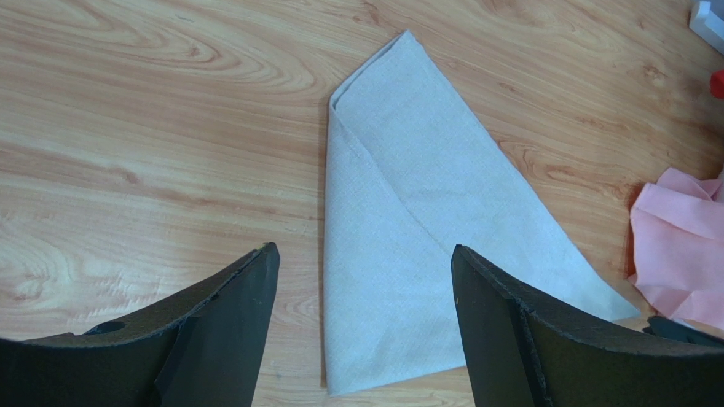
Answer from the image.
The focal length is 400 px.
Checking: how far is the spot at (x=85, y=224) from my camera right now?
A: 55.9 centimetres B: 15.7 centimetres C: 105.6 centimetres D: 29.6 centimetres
D

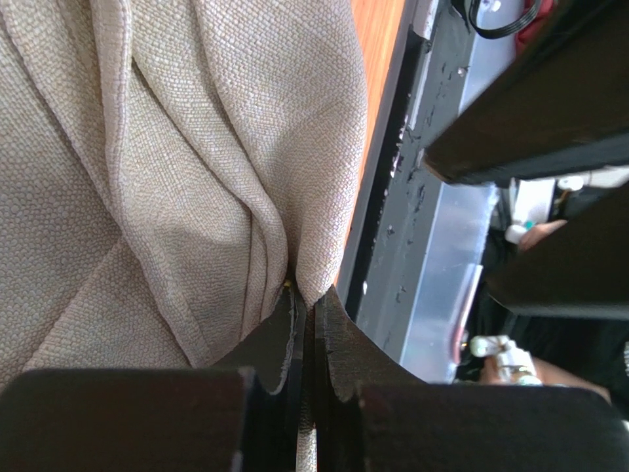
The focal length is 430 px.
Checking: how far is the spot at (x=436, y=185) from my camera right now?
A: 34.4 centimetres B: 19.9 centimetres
A

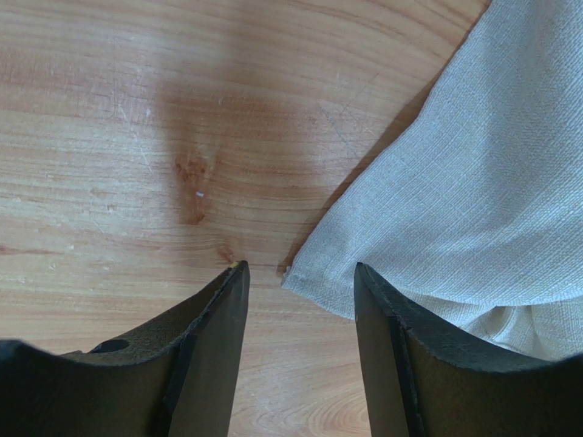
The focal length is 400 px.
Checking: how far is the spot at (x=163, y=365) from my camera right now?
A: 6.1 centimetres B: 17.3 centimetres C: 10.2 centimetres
A

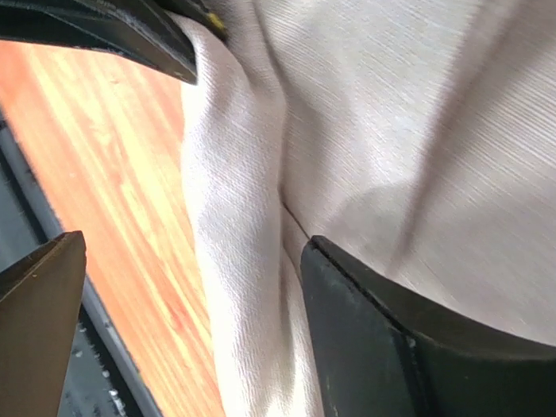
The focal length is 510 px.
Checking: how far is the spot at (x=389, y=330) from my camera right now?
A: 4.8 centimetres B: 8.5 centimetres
B

